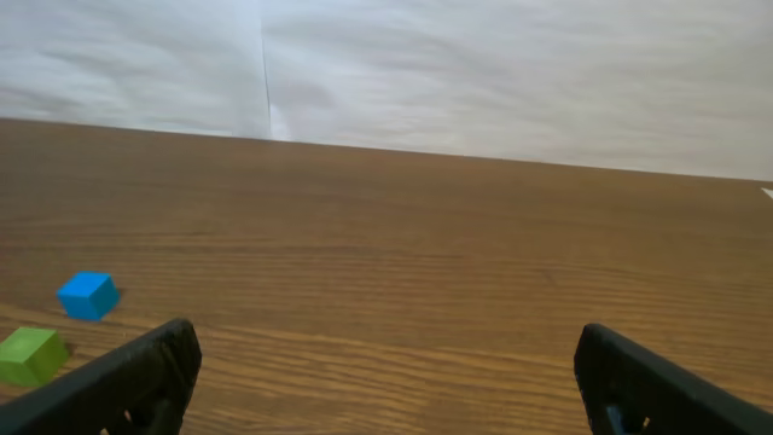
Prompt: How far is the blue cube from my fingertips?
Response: 31 cm

